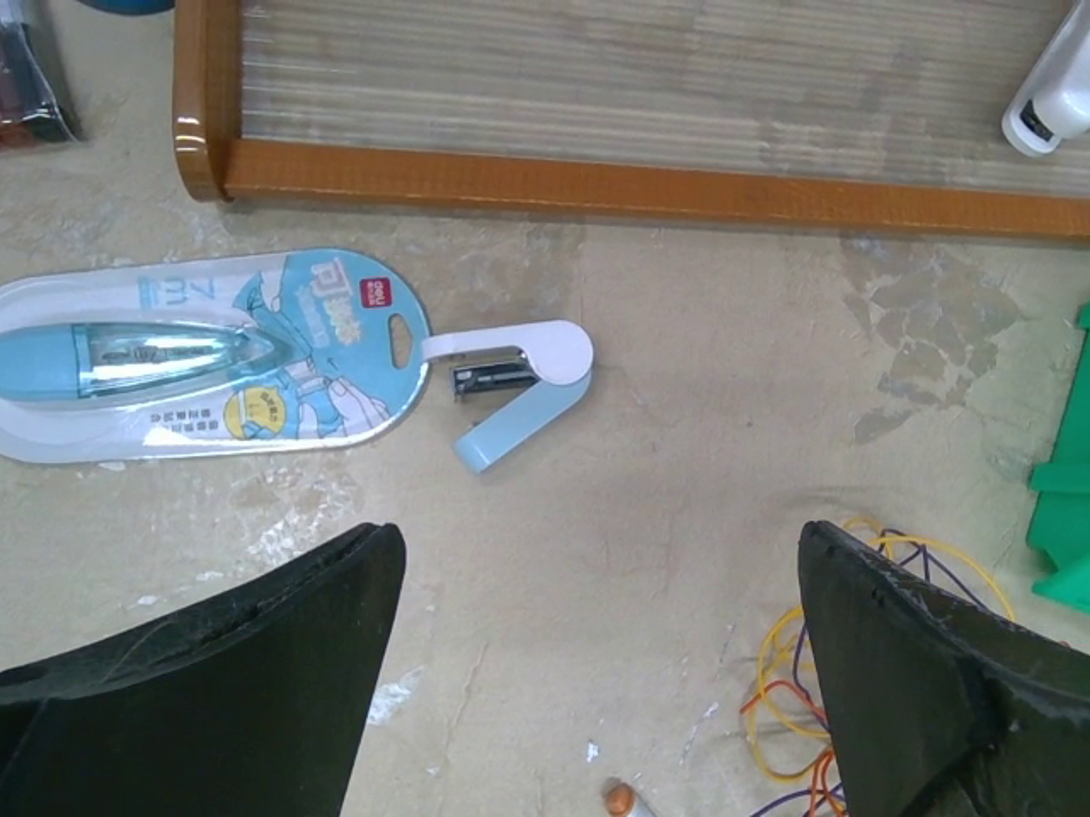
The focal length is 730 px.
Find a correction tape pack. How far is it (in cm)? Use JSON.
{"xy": [225, 356], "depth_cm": 27.6}
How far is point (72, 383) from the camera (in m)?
0.257
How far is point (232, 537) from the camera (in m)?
0.281
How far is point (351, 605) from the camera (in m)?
0.120
